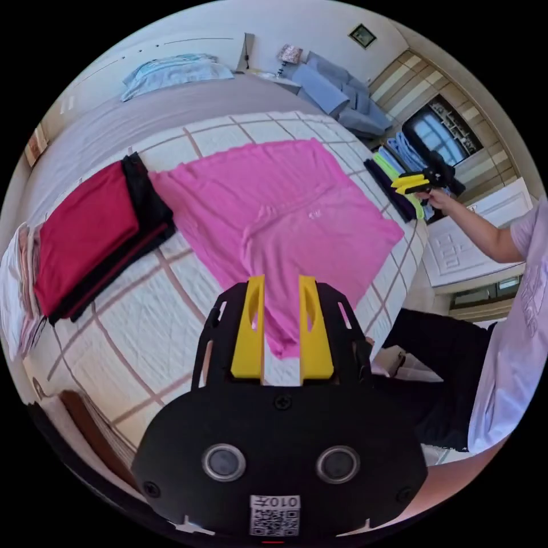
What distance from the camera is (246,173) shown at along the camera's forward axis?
356 mm

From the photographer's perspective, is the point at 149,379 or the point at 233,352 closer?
the point at 233,352

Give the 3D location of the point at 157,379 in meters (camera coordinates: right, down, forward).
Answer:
(-0.216, 0.181, 0.208)

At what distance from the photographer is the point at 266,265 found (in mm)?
317

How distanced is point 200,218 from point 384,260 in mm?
518

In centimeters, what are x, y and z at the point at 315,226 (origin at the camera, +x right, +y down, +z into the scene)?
(9.7, -13.4, 38.7)

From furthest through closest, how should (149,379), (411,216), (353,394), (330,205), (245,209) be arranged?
(411,216) > (330,205) > (245,209) > (149,379) > (353,394)

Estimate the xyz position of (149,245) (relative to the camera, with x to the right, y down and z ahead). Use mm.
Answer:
(-228, -60, 230)

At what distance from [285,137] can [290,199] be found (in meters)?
0.329

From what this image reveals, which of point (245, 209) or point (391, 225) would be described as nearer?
point (245, 209)

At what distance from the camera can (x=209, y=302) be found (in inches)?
10.50

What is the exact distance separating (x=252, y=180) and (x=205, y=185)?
4.60 inches

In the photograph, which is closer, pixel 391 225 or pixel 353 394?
pixel 353 394

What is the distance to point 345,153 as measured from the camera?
0.572 m

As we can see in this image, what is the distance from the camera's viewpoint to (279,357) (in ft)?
0.900

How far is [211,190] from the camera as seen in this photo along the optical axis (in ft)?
1.029

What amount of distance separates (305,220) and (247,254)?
0.176 metres

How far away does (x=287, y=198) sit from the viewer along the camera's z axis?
37.7 centimetres

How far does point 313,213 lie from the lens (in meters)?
0.395

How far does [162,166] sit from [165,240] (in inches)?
8.96

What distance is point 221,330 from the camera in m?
0.079

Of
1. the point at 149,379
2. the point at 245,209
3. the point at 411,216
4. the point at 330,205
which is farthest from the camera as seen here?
the point at 411,216

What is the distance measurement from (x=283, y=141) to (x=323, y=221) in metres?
0.352
